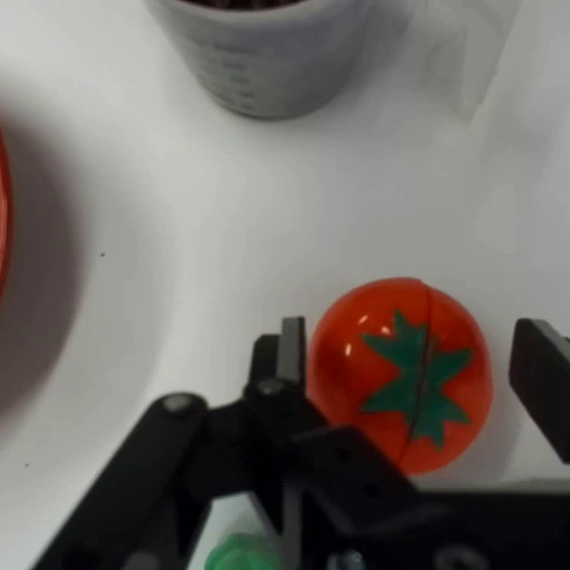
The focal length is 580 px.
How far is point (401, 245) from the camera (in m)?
0.215
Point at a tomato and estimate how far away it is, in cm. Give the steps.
Location: (401, 372)
Endpoints: (325, 312), (484, 425)
Size in pixels = √((484 − 325)² + (425 − 312)²) = 195 px
Physical size ≈ 5.8 cm
Depth = focal length × physical size / size in pixels = 580 × 5.8 / 195 = 17.3 cm
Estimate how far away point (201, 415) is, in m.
0.112
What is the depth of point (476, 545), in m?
0.075
